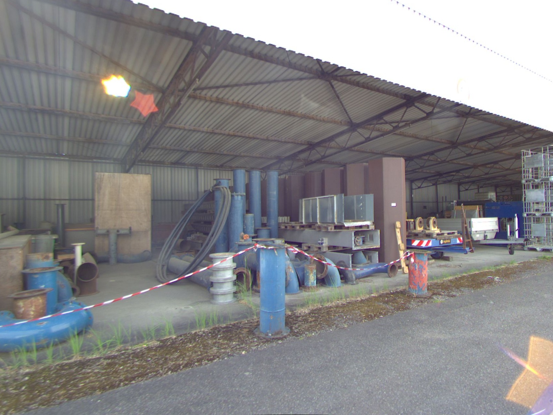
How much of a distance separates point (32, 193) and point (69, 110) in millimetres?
6266

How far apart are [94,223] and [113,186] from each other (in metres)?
1.23

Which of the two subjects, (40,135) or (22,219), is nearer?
(40,135)

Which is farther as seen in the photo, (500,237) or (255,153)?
(255,153)

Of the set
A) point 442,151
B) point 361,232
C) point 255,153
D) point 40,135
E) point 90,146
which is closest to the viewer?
point 361,232

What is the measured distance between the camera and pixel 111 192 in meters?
11.1

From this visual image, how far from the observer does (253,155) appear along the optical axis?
17.8 metres

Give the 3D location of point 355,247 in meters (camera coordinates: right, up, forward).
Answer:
(1.73, -0.85, 7.43)

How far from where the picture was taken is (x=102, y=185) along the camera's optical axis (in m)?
11.0

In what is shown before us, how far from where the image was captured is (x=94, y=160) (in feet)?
54.8

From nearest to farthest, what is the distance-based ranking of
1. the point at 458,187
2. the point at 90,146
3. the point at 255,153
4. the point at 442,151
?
the point at 90,146
the point at 255,153
the point at 442,151
the point at 458,187

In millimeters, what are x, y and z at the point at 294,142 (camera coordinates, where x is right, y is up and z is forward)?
(890, 3021, 16519)

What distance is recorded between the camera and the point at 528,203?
1173cm

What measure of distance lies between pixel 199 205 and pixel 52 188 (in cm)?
1077

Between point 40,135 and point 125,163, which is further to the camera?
point 125,163

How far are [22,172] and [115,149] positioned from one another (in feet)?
12.3

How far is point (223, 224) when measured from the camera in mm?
8055

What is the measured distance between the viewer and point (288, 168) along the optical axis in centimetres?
1809

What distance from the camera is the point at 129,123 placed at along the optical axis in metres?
12.8

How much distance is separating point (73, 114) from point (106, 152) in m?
5.15

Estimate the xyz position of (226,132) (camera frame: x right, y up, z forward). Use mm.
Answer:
(-2026, 2950, 14082)

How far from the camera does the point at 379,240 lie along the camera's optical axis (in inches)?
309

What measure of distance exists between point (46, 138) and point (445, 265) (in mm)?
14853
